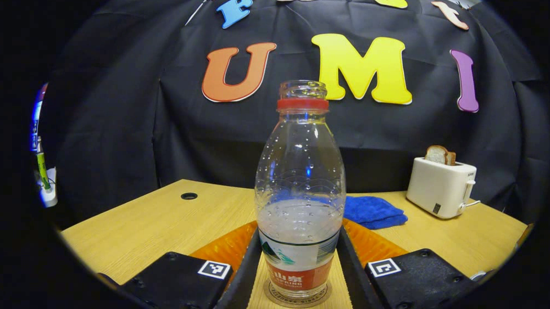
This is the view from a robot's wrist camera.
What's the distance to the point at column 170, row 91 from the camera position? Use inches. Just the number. 22.6
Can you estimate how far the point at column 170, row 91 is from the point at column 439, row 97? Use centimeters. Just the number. 100.1
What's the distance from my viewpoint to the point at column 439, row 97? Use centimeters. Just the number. 34.7
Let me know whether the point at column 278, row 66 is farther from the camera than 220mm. Yes.
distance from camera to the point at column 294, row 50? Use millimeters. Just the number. 485
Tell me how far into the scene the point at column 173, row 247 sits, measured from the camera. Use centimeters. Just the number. 21.9
